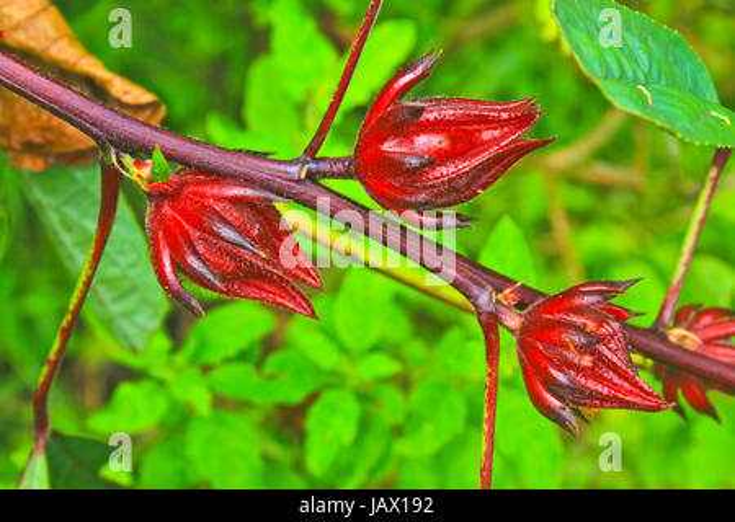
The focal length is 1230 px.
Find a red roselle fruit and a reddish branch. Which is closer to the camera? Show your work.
Red roselle fruit: pixel (438, 144), depth ≈ 26.8 cm
Reddish branch: pixel (75, 304), depth ≈ 31.3 cm
Compare the depths: 26.8 < 31.3
Closer to the camera: red roselle fruit
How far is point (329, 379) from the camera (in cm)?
38.5
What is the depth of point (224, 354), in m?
0.392
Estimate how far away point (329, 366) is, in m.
0.383
